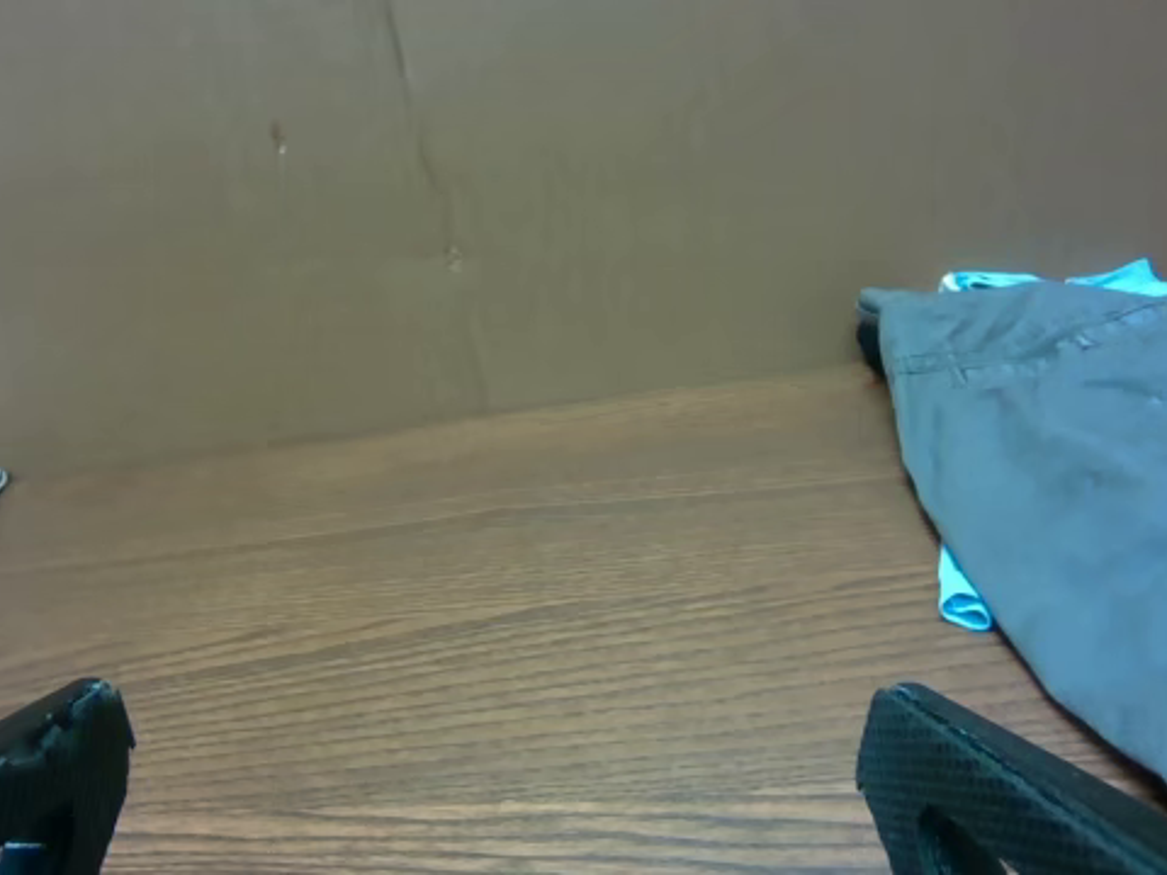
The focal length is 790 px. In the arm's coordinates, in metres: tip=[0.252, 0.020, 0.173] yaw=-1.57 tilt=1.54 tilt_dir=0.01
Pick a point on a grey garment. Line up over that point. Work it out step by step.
Grey garment: pixel (1087, 397)
Spot straight below the gripper: below the picture
Error right in the picture ≈ 0.278 m
Error up in the picture ≈ 0.300 m
Picture right, in the arm's axes = (cos(yaw), sin(yaw)) = (cos(-1.57), sin(-1.57)) = (0.001, -1.000)
Picture up, in the arm's axes = (-sin(yaw), cos(yaw)) = (1.000, 0.001)
Move = error right × picture right + error up × picture up = 0.278 × (0.001, -1.000) + 0.300 × (1.000, 0.001) = (0.300, -0.278) m
New position = tip + move = (0.252, 0.020) + (0.300, -0.278) = (0.552, -0.258) m
Length of the move = √(0.300² + (-0.278)²) = 0.409 m
Lined up before the move (within 0.02 m)? 0.409 ≥ 0.02, so no
